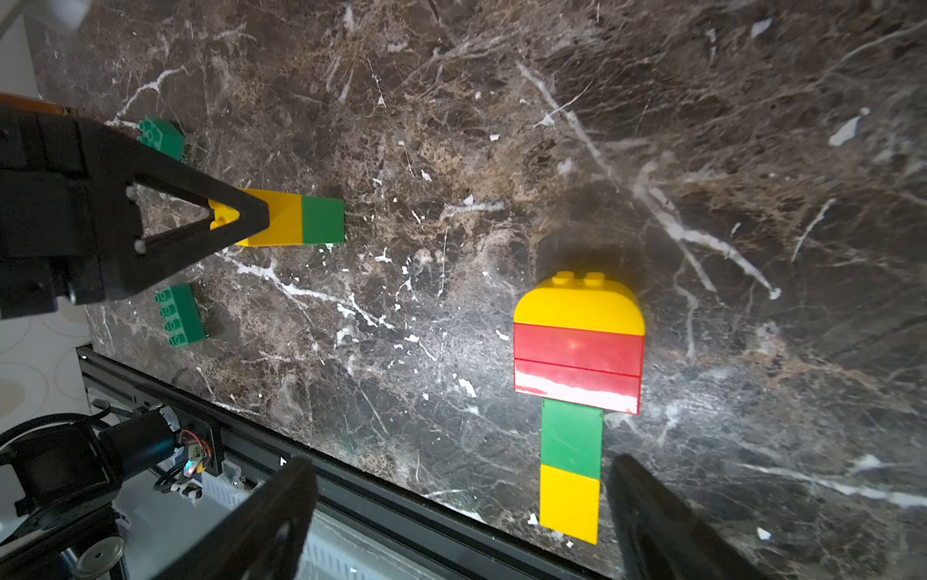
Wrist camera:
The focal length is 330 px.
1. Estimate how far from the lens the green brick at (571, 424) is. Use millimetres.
About 175 millimetres
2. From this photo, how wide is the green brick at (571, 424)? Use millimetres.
About 32 millimetres
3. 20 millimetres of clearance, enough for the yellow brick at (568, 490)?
Nope
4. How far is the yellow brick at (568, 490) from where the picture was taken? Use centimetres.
About 18.3 centimetres
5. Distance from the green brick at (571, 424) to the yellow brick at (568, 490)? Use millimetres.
About 39 millimetres
